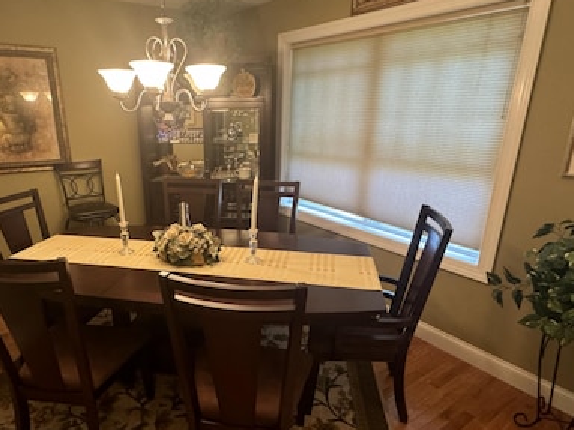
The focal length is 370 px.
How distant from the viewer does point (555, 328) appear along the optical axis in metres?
1.74

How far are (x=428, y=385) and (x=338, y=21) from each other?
8.56ft

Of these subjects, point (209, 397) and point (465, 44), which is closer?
point (209, 397)

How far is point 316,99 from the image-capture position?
11.3ft

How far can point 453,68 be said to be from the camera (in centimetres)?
258

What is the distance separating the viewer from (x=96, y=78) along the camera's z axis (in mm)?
3289

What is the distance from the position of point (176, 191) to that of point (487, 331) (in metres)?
2.20

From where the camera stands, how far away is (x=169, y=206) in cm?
258

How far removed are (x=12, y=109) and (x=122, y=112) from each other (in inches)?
36.0

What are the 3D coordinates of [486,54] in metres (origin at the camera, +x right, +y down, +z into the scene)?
(1.12, -0.91, 2.43)

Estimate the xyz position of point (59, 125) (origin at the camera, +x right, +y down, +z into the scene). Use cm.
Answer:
(-203, -78, 312)

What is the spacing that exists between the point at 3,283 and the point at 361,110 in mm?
2717

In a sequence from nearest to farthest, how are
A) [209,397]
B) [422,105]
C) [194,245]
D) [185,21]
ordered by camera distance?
[209,397], [194,245], [422,105], [185,21]

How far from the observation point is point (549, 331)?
1746mm

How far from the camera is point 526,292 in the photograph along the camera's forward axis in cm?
226

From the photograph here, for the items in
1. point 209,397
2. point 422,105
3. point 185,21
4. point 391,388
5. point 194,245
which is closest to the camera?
point 209,397

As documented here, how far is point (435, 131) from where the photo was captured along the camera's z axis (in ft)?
8.87

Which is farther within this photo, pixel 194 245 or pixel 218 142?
pixel 218 142

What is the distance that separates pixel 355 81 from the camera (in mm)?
3144

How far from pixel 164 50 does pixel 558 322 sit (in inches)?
85.3

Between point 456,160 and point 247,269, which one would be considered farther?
point 456,160

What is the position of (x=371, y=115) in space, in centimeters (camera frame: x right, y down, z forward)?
(62, -76, 308)

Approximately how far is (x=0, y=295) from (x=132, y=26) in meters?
2.99
